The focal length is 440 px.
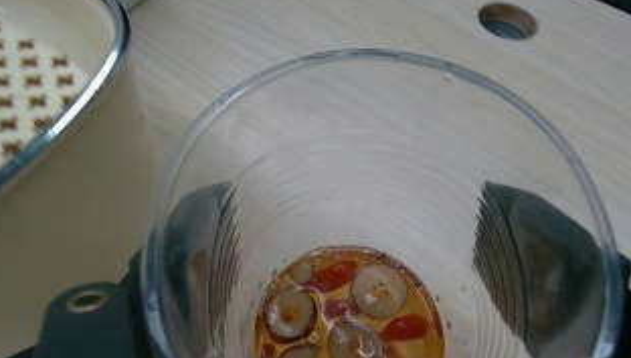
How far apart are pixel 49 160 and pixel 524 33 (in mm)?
371

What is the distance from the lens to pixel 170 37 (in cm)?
33.3

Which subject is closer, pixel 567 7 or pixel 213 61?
pixel 213 61

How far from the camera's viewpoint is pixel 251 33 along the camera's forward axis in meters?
0.34

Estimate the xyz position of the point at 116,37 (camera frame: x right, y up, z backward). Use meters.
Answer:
(-0.062, 0.044, -0.136)

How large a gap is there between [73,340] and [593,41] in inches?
16.38

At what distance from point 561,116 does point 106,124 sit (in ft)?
0.96

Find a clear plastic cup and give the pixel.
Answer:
(375, 134)

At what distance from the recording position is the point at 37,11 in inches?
6.88

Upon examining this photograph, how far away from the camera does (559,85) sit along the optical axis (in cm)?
32.4

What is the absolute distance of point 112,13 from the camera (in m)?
0.14

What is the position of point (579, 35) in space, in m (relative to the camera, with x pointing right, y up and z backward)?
(0.217, 0.118, -0.359)

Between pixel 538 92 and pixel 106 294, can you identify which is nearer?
pixel 106 294

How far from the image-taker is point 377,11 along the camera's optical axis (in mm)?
363

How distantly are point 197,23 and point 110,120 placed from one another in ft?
0.76

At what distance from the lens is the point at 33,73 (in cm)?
16.4

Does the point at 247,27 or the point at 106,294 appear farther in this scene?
the point at 247,27

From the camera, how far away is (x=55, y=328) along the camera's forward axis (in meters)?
0.06
